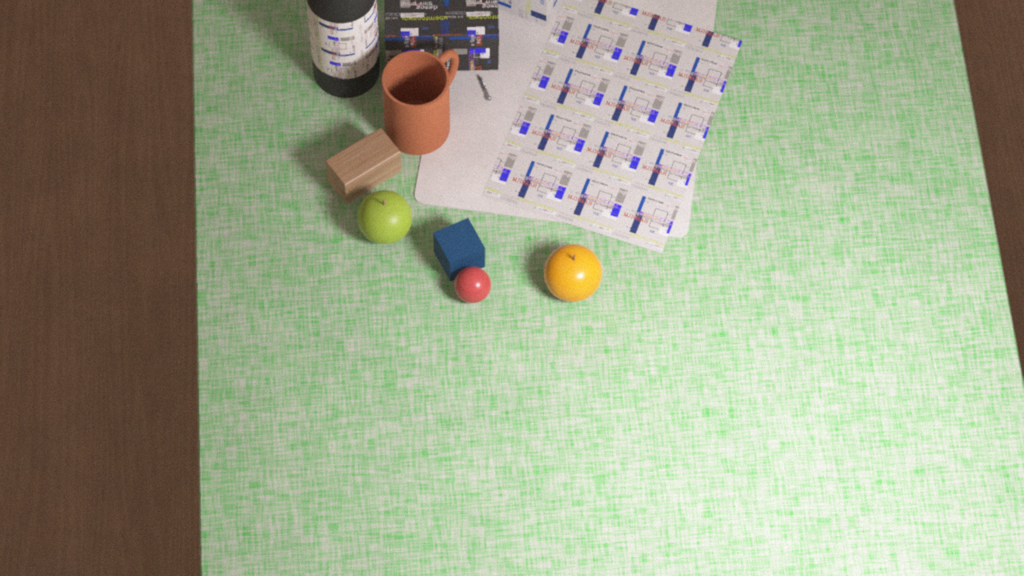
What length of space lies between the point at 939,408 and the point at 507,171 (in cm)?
54.3

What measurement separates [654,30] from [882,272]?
1.298 feet

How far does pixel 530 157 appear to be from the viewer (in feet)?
9.479

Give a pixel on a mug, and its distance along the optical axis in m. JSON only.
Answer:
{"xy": [418, 100], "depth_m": 2.918}

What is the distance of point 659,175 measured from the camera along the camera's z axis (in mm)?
2881

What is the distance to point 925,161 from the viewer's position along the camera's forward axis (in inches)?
114.08

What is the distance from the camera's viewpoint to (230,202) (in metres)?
2.857

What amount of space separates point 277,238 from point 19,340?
2.717 ft

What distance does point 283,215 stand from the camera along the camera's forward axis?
2.851 metres

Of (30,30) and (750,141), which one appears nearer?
(750,141)

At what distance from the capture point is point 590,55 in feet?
9.693

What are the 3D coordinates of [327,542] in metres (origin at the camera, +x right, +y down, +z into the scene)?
(-0.190, 0.263, 2.668)

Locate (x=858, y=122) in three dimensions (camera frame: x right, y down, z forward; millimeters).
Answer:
(392, -188, 2921)

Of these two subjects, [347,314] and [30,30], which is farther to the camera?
[30,30]

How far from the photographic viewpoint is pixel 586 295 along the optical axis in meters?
2.776

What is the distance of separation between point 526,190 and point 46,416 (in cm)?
93.6

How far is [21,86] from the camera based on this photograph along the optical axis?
373.6cm

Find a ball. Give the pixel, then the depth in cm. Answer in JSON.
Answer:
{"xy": [472, 285], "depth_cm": 277.1}
